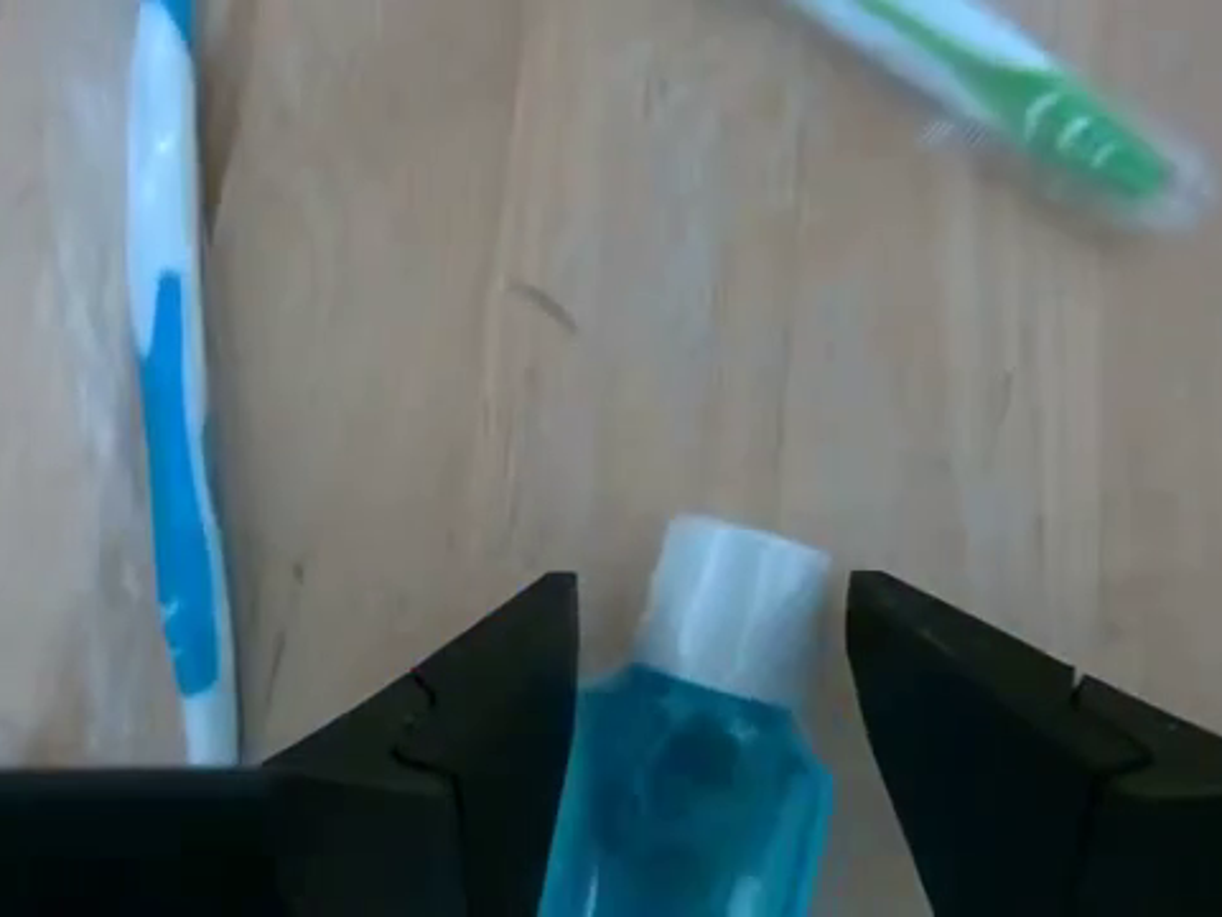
Q: To keep a napkin apart from the blue toothbrush at column 161, row 138, which side of the photo, left or right, should it be placed on?
Options: left | right
A: right
Q: Looking at this photo's reflection in a mirror, which side of the picture is the blue toothbrush at column 161, row 138 on, right or left?
Options: left | right
A: right
Q: To move the view from the green toothbrush at column 943, row 42 over to the white cap at column 739, row 582, should the frame pan right or left?
Options: right | left
A: left
Q: A puck slides from the green toothbrush at column 943, row 42 horizontally toward the left border of the image. Will it go over the image's central vertical line?
Options: yes | no
A: yes
